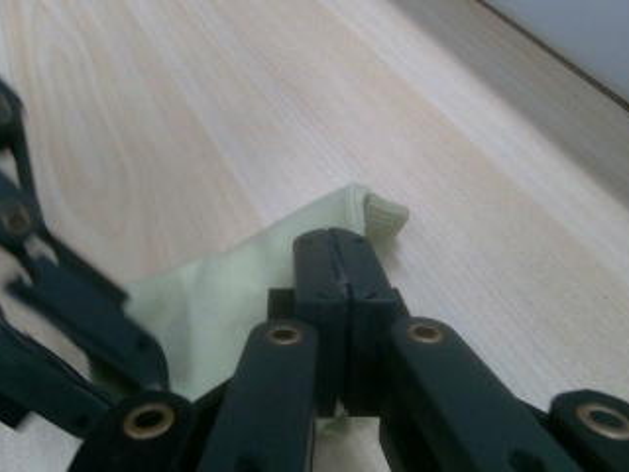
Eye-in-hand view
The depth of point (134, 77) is 19.1 centimeters.
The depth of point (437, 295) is 13.2 centimeters.
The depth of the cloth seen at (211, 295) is 10.8 centimeters.
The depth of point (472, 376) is 5.9 centimeters.
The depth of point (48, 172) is 16.7 centimeters.
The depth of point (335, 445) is 10.1 centimeters.
